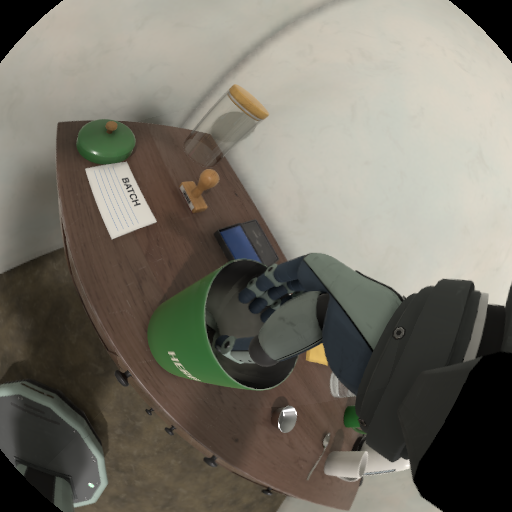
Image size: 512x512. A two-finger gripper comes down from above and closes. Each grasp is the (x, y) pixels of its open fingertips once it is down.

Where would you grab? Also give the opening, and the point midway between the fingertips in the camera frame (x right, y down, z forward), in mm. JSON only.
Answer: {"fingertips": [[195, 174], [212, 196]], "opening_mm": 49, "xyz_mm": [-86, -117, 296]}

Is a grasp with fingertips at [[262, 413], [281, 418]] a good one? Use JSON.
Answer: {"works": true}

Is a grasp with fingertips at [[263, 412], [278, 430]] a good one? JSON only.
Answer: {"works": false, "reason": "blocked"}

